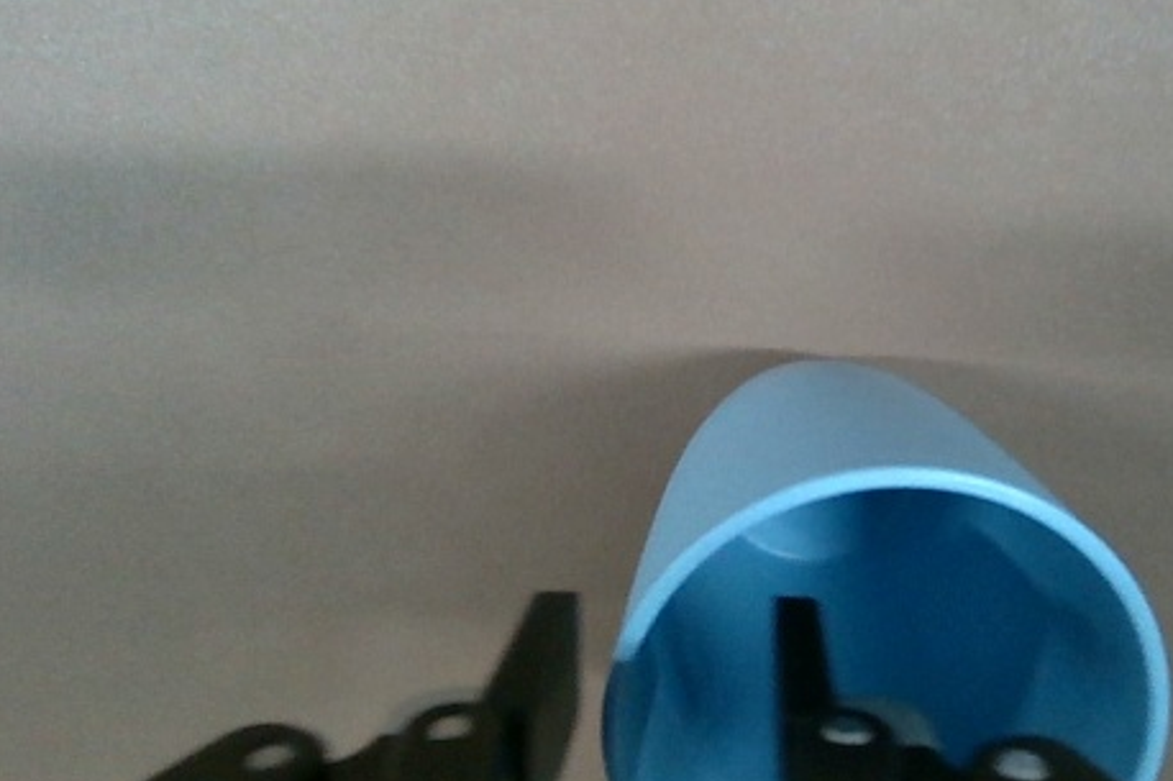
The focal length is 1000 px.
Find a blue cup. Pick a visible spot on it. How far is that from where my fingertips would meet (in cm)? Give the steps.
Where the fingertips would meet: pixel (673, 690), depth ≈ 16.4 cm
Blue cup: pixel (833, 485), depth ≈ 13.2 cm
Forward = object depth - fingertip depth = 13.2 - 16.4 = -3.2 cm
Right of the fingertips ≈ 2.3 cm
Down from the fingertips ≈ -4.0 cm
Straight-line distance = √(forward² + right² + down²) = √((-3.2)² + 2.3² + (-4.0)²) = 5.6 cm
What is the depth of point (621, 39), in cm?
21.2
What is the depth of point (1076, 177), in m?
0.217
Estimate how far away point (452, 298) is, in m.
0.225
